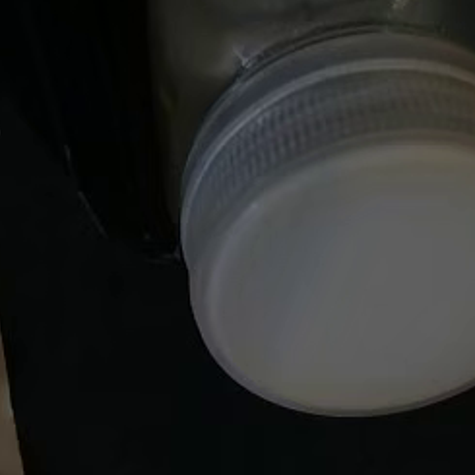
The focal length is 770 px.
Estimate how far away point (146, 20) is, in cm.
6.6
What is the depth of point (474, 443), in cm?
60.5
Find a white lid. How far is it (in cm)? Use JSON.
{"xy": [377, 235], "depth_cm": 6.3}
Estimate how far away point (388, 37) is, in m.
0.065
